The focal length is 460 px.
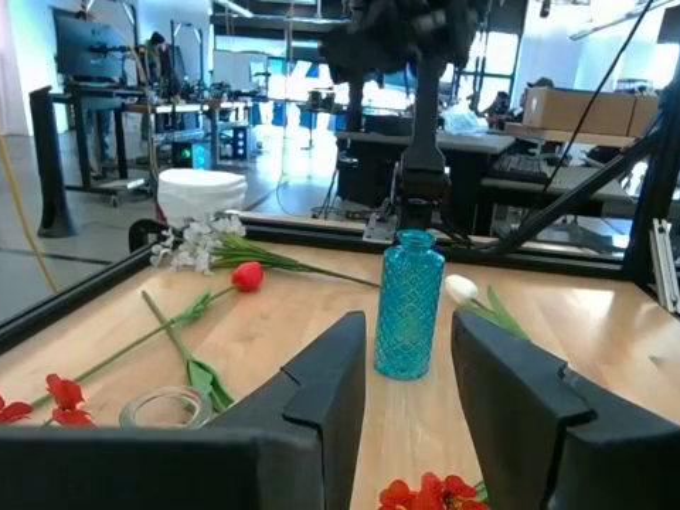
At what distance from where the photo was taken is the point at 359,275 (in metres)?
0.66

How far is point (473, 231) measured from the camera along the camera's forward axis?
1.29m

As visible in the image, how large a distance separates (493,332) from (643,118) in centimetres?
275.9

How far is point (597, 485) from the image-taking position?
0.166 feet

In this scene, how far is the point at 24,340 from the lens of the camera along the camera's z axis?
1.471 ft

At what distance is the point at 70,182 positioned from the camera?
4085mm

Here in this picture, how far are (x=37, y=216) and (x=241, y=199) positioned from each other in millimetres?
1863

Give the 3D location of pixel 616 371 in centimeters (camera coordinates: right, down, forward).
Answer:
(28.5, 12.0, 45.3)

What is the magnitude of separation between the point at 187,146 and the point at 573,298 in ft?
14.71

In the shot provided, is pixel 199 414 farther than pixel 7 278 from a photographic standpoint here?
No

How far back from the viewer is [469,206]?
124.8cm

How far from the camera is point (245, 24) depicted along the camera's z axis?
4412 millimetres

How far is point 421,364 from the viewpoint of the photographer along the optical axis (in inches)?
16.43

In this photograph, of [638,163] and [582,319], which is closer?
[582,319]

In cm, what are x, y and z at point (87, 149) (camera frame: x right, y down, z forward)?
(-217.6, -91.1, 407.5)

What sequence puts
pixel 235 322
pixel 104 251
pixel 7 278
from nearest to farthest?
1. pixel 235 322
2. pixel 7 278
3. pixel 104 251

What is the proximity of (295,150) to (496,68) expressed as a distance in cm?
216.8
